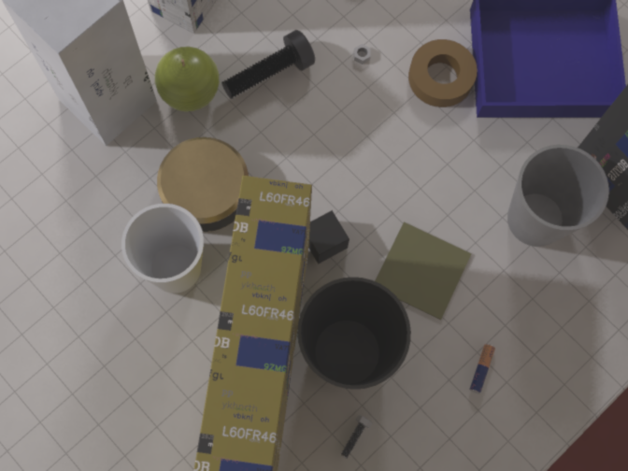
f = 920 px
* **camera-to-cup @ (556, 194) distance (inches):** 34.0
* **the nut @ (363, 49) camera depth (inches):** 36.1
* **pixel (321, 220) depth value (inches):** 32.9
